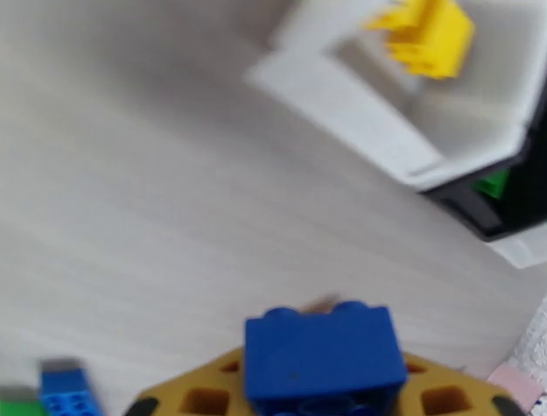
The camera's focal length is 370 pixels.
The estimated depth of the spot at (228, 368) from the camera is 8.1 cm.
The spot at (247, 215) lies at roughly 19.2 cm from the camera.
The distance from the camera to the spot at (326, 209) exceeds that to the spot at (147, 48) by 7.4 cm.
The actual distance between the spot at (147, 48) and the spot at (219, 188) is close to 7.6 cm.
Measured from the camera, the spot at (64, 351) is 16.6 cm away.
The actual distance between the spot at (228, 368) and the spot at (247, 215) is close to 11.7 cm.
The Euclidean distance from the spot at (64, 351) to the spot at (378, 92) measures 23.6 cm.
The distance between the lens and the spot at (219, 188) is 18.0 cm.
